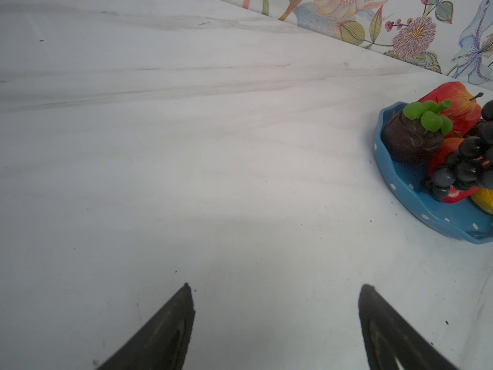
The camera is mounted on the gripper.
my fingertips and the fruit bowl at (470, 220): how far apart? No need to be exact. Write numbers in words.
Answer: twenty-seven centimetres
